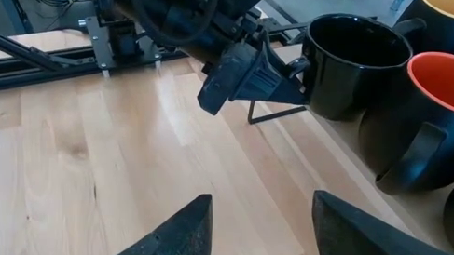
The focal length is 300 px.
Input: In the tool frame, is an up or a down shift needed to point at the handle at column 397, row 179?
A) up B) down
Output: B
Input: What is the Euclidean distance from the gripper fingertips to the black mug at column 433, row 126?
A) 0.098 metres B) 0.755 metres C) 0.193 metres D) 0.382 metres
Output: C
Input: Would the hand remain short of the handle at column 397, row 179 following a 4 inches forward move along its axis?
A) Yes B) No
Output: A
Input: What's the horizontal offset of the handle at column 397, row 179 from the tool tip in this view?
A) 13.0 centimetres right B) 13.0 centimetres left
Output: A
